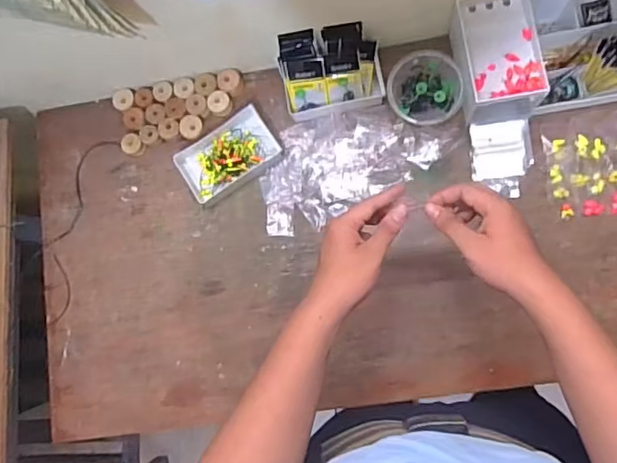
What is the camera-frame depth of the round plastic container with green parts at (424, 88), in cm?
75.9
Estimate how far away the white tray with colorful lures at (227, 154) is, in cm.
79.2
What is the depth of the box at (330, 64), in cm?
76.1
